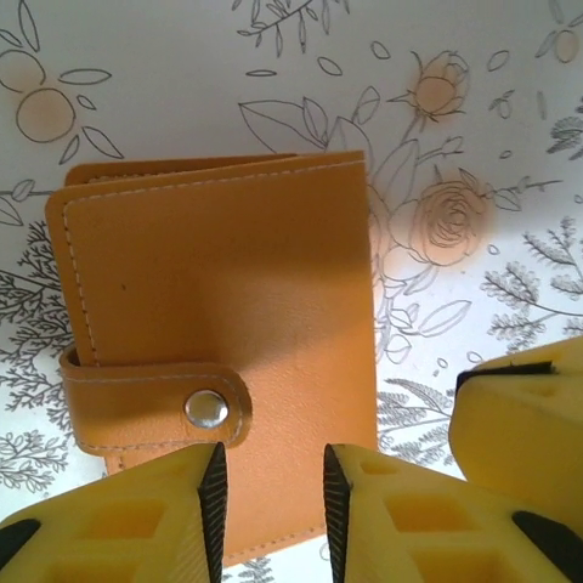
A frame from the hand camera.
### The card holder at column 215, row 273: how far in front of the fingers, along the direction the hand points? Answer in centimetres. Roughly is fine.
About 3 centimetres

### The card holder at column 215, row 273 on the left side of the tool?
Yes

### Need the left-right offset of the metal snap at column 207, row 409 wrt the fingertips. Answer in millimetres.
Left 15 millimetres

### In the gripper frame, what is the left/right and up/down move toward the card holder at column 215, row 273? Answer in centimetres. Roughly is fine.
Left 1 centimetre and up 3 centimetres

